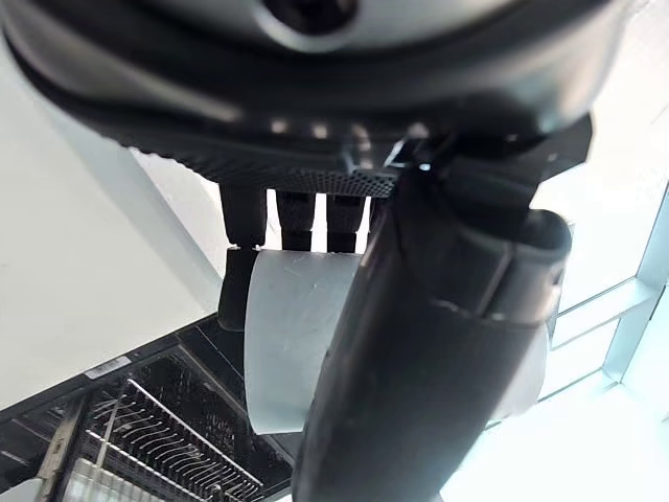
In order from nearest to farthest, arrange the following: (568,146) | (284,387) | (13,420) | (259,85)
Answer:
(259,85) < (568,146) < (284,387) < (13,420)

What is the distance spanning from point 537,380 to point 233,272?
0.118 metres

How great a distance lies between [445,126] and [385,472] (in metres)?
0.067

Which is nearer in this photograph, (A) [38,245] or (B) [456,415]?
(B) [456,415]

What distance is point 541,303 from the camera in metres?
0.054

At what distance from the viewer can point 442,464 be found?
0.212 feet

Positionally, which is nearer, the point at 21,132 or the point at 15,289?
the point at 21,132

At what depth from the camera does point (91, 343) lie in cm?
41.0

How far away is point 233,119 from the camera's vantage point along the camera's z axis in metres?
0.047

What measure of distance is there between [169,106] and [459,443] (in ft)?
0.254

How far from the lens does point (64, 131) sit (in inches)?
11.21

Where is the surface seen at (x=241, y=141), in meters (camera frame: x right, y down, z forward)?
(-0.018, -0.020, 0.052)

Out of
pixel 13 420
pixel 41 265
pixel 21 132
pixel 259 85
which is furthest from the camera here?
pixel 13 420

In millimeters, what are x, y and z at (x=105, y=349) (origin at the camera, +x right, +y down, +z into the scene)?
(-325, 114, 421)

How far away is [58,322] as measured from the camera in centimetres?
38.2

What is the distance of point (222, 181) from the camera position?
0.087m

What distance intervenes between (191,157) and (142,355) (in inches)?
19.30

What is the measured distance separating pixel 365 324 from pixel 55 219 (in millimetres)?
407

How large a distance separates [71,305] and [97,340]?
0.199ft

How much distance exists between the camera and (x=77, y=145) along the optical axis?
0.294 m

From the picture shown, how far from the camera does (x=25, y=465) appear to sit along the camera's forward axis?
1.620 ft

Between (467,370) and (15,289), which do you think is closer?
(467,370)

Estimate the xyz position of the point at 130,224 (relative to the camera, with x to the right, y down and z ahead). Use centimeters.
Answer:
(-23.9, -4.3, 34.6)
